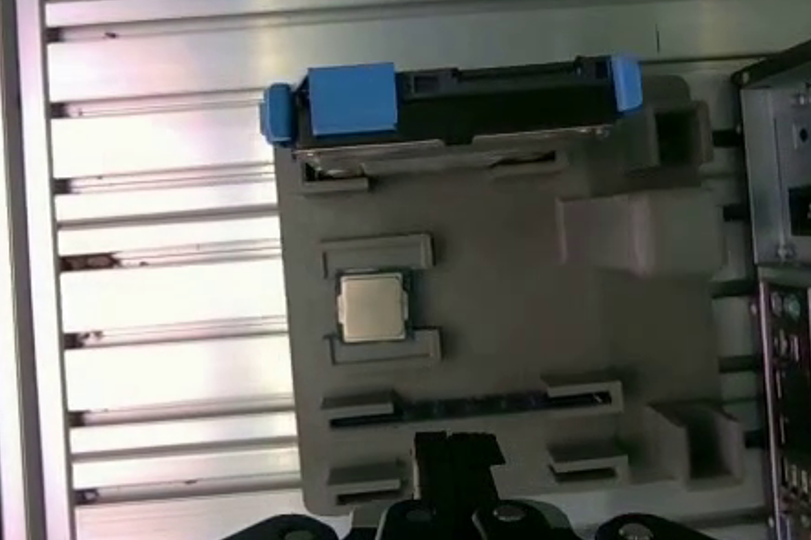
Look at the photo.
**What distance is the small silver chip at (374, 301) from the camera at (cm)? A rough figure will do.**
35 cm from the camera.

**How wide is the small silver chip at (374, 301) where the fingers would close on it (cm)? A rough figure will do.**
3 cm or so.

